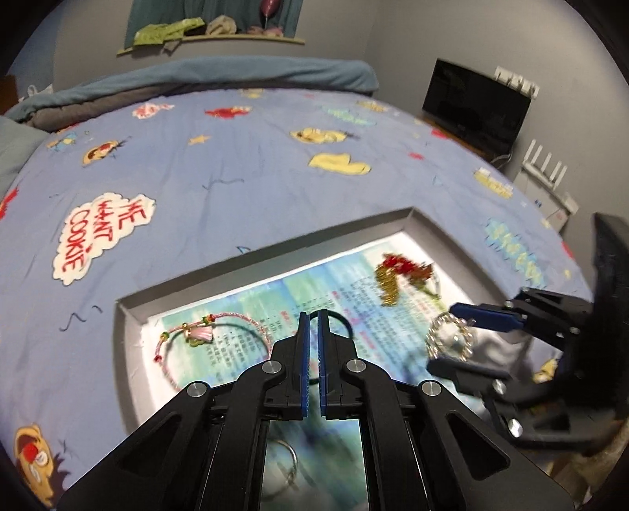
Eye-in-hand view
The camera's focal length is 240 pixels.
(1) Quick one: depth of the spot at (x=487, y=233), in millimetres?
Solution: About 306 millimetres.
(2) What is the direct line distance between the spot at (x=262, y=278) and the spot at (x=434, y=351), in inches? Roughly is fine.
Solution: Somewhere around 6 inches.
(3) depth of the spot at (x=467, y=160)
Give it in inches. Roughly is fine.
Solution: Depth: 22 inches.
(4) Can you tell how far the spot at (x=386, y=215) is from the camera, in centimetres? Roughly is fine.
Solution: About 23 centimetres.
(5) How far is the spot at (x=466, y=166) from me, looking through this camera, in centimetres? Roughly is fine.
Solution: 52 centimetres from the camera.
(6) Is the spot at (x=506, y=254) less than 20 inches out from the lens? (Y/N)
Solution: Y
